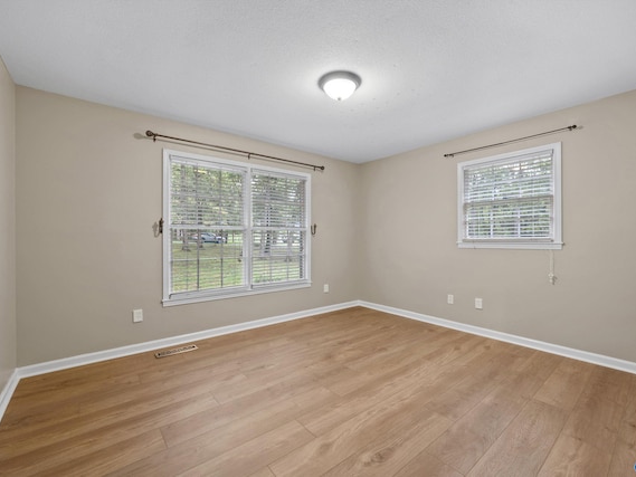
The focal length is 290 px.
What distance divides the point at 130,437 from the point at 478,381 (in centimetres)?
253

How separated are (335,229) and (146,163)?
9.11 feet

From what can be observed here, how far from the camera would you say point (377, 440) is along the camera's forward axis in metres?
1.70

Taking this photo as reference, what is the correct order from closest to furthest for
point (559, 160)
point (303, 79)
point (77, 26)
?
point (77, 26), point (303, 79), point (559, 160)

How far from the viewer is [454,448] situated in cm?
164

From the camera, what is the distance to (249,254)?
3839 mm

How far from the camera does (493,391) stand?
223cm

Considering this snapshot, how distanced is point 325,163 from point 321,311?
2.34 metres

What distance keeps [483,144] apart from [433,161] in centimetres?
66

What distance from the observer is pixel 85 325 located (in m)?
2.76

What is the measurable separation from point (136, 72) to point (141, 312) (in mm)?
2231

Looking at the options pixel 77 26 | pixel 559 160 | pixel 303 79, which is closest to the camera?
pixel 77 26

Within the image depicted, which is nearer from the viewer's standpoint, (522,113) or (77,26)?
(77,26)

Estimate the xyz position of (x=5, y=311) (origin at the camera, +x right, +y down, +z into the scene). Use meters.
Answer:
(-2.31, 0.54, 2.19)

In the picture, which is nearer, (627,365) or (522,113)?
(627,365)

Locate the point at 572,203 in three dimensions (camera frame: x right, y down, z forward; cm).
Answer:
(252, -34, 286)

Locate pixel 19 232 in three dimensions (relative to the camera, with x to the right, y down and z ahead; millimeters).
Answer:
(-2505, -47, 2490)

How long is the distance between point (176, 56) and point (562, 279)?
3.99m

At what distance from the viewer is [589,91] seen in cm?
255

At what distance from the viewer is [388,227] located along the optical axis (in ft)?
15.2

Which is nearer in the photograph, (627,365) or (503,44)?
(503,44)

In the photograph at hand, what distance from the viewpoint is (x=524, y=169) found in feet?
10.6

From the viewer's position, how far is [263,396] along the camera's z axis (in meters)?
2.20
